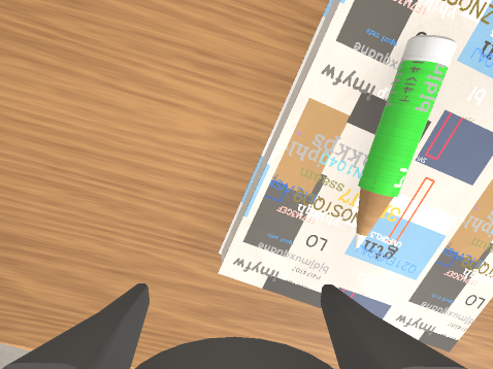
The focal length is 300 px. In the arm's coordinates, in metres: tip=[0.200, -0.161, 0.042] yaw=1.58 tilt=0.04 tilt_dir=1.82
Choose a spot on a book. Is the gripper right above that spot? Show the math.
Book: at (326, 158)
Spot straight below the gripper: (232, 265)
Error right in the picture ≈ 0.044 m
Error up in the picture ≈ 0.072 m
Picture right, in the arm's axes = (cos(yaw), sin(yaw)) = (cos(1.58), sin(1.58)) = (-0.009, 1.000)
Picture up, in the arm's axes = (-sin(yaw), cos(yaw)) = (-1.000, -0.009)
Move = error right × picture right + error up × picture up = 0.044 × (-0.009, 1.000) + 0.072 × (-1.000, -0.009) = (-0.072, 0.043) m
Target = tip + move = (0.200, -0.161) + (-0.072, 0.043) = (0.128, -0.118) m
Distance to move = √((-0.072)² + 0.043²) = 0.084 m
Lined up (within 0.02 m)? 0.084 ≥ 0.02, so no
